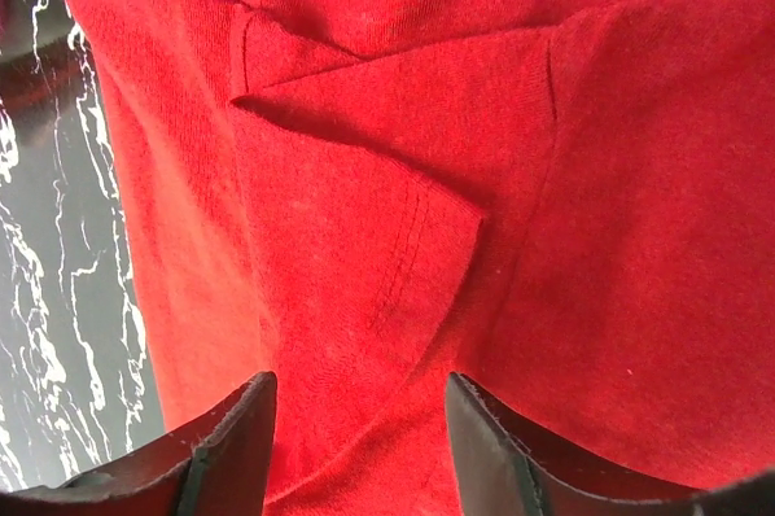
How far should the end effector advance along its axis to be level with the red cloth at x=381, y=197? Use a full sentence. The approach depth from the fingertips to the red cloth at x=381, y=197 is about 3.9 centimeters.
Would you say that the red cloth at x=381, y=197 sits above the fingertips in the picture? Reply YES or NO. YES.
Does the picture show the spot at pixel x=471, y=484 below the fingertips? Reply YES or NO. YES.
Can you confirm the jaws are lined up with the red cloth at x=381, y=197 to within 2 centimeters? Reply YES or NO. NO
